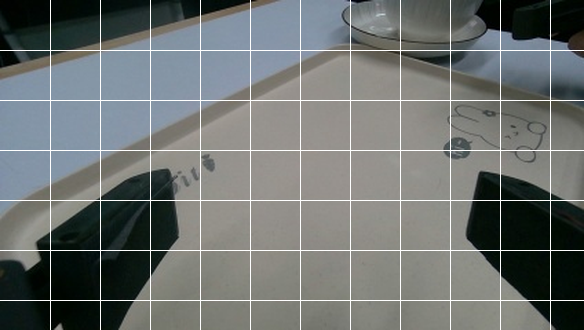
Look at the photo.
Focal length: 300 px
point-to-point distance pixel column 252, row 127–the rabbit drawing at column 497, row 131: 0.231 m
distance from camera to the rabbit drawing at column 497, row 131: 0.276 m
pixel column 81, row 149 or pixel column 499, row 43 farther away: pixel column 499, row 43
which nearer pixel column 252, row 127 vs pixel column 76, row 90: pixel column 252, row 127
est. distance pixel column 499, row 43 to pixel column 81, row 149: 0.579 m
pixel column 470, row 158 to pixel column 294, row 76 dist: 0.218 m
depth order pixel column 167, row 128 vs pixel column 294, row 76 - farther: pixel column 294, row 76
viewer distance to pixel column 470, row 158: 0.249 m
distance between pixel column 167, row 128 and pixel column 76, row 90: 0.200 m
